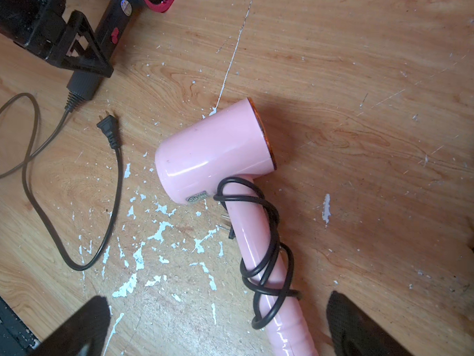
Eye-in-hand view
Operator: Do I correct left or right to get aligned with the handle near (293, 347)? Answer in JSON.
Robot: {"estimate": "right"}
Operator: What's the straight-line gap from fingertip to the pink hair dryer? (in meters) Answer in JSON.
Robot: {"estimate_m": 0.137}
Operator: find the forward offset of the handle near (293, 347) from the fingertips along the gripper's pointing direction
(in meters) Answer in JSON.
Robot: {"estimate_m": 0.042}
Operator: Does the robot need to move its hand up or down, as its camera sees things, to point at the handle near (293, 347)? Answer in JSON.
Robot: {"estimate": "down"}
